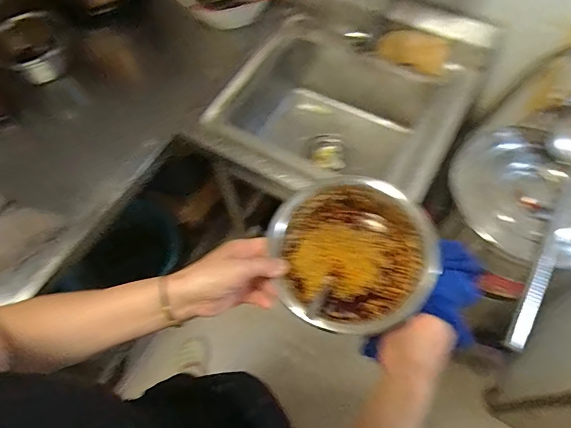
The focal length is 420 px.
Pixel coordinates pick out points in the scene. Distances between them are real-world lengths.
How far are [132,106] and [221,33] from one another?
0.934 ft

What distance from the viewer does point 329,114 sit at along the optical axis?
1.089 m

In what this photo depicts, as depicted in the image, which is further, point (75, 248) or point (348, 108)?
point (348, 108)

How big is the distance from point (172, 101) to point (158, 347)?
0.761 meters

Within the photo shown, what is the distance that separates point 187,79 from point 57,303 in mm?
800

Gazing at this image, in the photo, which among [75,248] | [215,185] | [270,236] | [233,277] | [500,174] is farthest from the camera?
[215,185]

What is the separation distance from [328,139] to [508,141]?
1.324 feet

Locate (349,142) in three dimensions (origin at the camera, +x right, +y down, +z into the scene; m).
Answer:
(0.164, -0.182, 1.065)

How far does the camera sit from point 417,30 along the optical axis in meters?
0.901

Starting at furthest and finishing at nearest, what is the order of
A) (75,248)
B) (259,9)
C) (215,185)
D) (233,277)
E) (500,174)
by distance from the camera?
1. (215,185)
2. (259,9)
3. (500,174)
4. (75,248)
5. (233,277)

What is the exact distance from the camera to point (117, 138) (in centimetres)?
105.5

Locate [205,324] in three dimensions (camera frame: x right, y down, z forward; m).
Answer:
(-0.265, 0.370, 1.386)

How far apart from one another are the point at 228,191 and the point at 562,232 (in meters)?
0.849

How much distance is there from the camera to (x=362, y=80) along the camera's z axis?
1028 mm

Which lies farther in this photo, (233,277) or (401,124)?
(401,124)

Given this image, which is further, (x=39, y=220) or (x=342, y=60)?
(x=342, y=60)

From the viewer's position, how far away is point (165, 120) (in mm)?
1066

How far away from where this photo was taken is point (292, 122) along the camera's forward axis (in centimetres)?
109.4

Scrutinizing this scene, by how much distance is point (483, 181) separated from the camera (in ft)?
2.875

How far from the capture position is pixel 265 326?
1454 mm

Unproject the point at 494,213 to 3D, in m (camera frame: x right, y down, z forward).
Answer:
(0.433, -0.001, 0.862)

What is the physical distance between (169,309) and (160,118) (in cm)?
77.6

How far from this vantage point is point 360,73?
1.014m
